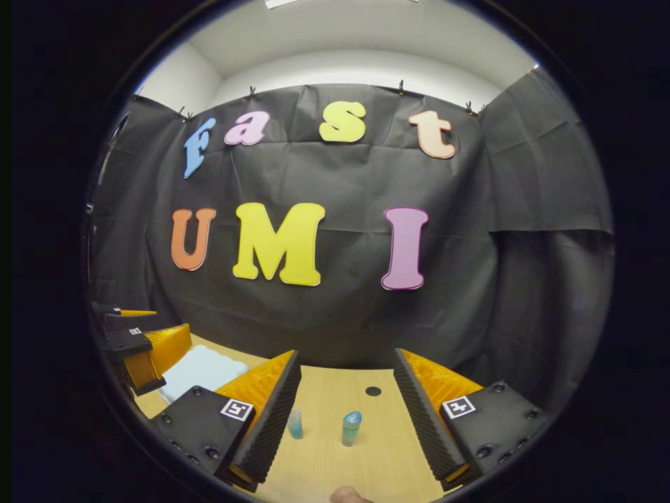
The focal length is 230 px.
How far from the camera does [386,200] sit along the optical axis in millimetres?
785

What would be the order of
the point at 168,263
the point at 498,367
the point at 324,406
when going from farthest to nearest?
the point at 168,263 → the point at 498,367 → the point at 324,406

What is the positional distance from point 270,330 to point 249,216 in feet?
1.659

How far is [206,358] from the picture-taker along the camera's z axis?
0.654m

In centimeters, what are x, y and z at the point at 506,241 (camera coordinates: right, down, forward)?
(76.3, -5.6, 76.6)

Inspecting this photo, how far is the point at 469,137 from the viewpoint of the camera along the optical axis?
2.665 ft

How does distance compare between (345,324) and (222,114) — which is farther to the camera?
(222,114)

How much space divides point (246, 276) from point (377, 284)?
0.492 meters

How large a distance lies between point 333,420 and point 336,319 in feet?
1.344

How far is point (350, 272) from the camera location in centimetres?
75.9

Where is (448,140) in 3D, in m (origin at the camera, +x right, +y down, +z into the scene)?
(0.528, -0.605, 0.821)

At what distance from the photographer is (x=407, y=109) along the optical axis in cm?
84.2

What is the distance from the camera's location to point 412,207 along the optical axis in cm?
77.1

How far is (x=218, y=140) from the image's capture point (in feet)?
2.963

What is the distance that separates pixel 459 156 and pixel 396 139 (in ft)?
1.004

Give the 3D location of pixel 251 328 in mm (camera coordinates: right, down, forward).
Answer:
(-343, 351, 798)

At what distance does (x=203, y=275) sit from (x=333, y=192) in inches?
27.16

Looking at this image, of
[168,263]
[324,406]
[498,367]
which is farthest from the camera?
[168,263]

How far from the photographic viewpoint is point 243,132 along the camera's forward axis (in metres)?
0.861

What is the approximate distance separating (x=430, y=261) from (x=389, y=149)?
0.548 meters

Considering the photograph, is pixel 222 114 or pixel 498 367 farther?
pixel 222 114

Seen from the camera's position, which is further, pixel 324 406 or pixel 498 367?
pixel 498 367

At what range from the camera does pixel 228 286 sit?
82.1 cm
